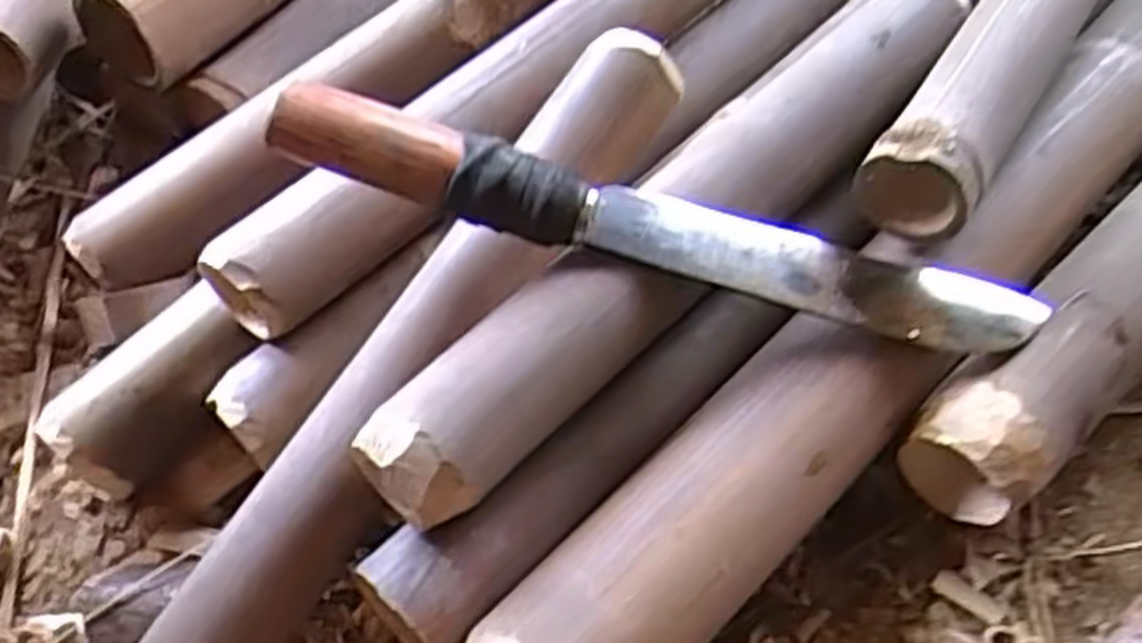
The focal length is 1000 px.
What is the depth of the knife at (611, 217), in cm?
43.4
